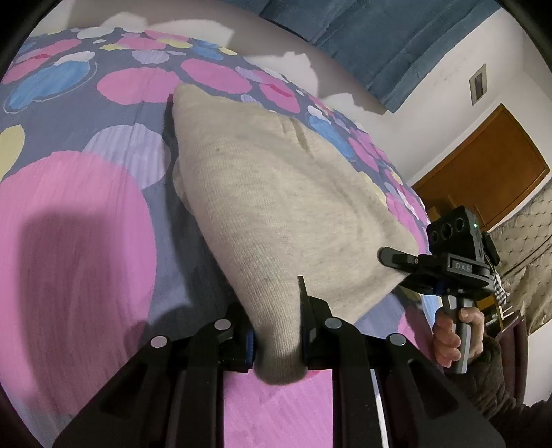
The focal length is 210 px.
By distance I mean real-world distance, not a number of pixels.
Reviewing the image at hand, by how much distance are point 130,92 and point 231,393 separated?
11.93 inches

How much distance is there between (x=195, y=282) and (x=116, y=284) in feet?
0.157

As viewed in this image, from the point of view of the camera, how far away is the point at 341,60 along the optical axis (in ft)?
1.753

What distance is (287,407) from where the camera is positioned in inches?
3.74

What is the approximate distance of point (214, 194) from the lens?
0.107m

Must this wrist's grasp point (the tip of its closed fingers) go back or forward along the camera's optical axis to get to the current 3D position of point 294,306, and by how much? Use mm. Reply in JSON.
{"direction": "back", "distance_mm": 45}

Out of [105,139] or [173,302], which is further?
[105,139]

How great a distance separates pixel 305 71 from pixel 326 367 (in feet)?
2.771

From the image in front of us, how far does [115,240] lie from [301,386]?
0.146 meters

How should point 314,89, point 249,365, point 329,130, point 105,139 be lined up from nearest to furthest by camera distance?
point 249,365, point 105,139, point 329,130, point 314,89

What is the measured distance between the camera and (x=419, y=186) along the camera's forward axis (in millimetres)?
1854

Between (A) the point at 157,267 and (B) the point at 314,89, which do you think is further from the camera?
(B) the point at 314,89

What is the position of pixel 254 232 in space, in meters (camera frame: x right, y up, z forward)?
(-0.011, 0.000, 0.101)

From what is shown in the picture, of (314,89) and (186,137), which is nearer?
(186,137)

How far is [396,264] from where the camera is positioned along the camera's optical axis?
0.618 feet

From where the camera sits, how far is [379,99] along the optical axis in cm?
73.1

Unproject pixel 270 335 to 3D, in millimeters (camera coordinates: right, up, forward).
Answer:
(-2, -42, 79)

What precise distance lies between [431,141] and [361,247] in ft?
6.266

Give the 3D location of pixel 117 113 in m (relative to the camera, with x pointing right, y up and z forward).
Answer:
(-0.160, 0.118, 0.143)

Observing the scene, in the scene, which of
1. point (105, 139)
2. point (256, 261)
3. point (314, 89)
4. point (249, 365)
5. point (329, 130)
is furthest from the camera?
point (314, 89)

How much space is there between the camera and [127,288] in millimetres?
91

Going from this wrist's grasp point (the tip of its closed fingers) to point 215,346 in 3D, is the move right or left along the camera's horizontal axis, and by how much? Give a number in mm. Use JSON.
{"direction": "left", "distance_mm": 22}

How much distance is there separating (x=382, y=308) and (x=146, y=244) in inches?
8.71

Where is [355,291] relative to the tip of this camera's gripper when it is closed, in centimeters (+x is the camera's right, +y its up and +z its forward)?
(6.4, -1.4, 2.8)

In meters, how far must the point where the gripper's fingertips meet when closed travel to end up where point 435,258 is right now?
0.156

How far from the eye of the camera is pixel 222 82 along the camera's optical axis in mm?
300

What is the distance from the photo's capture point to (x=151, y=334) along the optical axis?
8.6 cm
